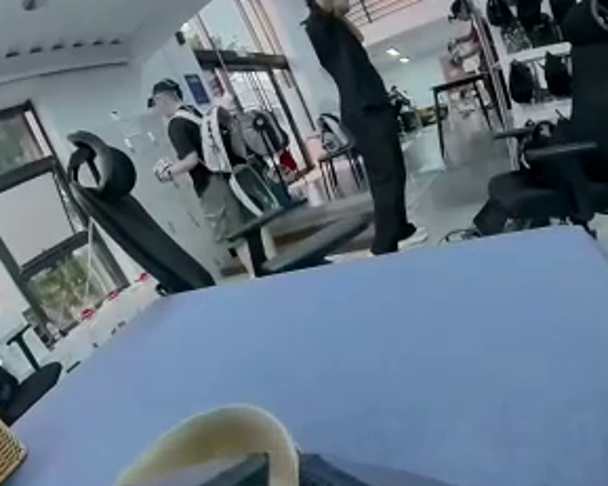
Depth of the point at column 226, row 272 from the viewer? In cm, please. It's about 344.3 centimetres away.
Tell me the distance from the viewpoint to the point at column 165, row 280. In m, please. 0.634 metres from the camera.
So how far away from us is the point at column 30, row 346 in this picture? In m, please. About 1.731 metres from the camera.
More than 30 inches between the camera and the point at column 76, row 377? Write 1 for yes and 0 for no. 0
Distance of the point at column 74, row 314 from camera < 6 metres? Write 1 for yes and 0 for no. 1
